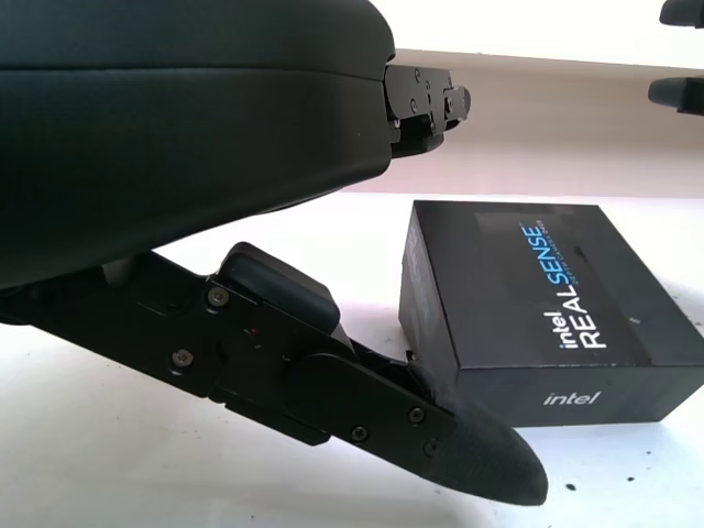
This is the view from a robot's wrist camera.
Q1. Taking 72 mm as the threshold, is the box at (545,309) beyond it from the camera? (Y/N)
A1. Y.

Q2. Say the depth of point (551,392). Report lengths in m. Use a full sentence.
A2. The estimated depth of point (551,392) from the camera is 0.152 m.

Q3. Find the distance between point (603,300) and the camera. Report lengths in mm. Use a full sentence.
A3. Point (603,300) sits 165 mm from the camera.

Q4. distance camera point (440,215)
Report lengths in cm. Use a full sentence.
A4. Point (440,215) lies at roughly 20.1 cm from the camera.

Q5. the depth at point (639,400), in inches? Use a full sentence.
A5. Along the camera's viewing axis, point (639,400) is 6.3 in out.

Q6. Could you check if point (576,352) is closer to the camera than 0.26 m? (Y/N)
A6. Y.

